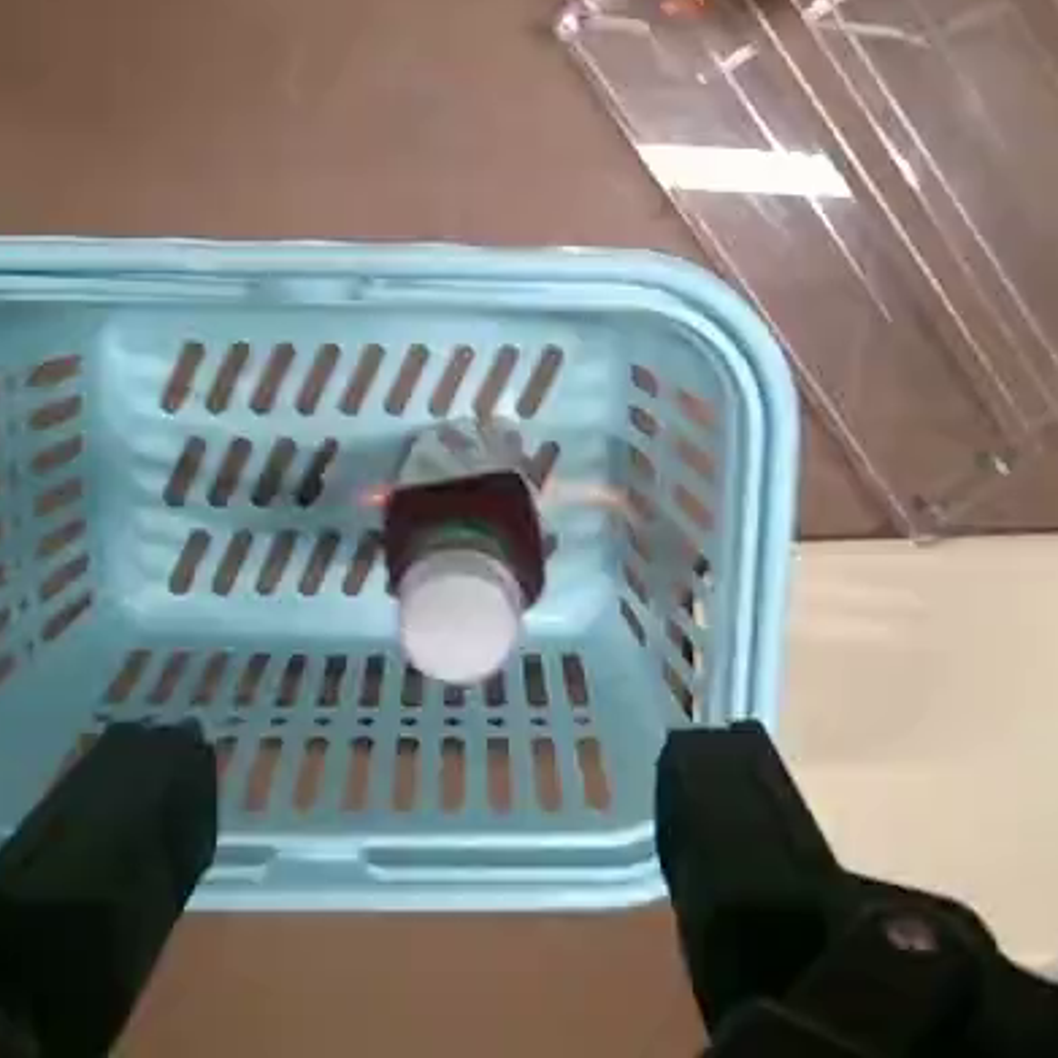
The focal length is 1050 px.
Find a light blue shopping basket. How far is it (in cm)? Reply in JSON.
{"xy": [104, 461], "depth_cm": 50.7}
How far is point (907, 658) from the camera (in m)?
0.552
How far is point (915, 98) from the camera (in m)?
0.500
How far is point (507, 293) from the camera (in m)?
0.336
